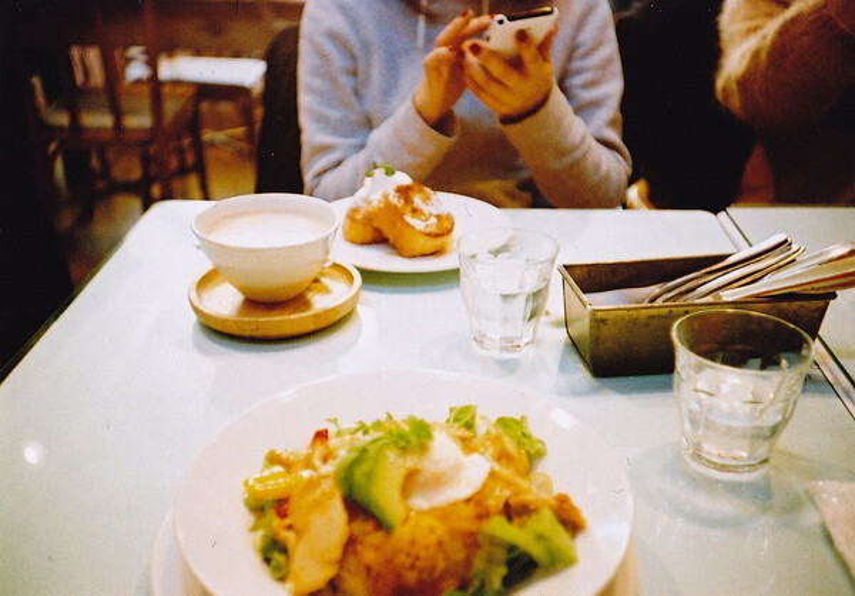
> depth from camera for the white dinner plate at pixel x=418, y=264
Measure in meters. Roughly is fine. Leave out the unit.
0.97
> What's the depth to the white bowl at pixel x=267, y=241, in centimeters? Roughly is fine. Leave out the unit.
90
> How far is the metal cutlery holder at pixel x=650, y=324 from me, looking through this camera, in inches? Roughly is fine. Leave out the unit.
31
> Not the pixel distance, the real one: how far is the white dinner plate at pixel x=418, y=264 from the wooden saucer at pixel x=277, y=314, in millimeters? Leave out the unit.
154
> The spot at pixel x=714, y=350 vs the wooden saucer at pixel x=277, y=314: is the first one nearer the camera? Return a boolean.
True
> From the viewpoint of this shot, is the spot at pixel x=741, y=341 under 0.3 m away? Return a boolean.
False
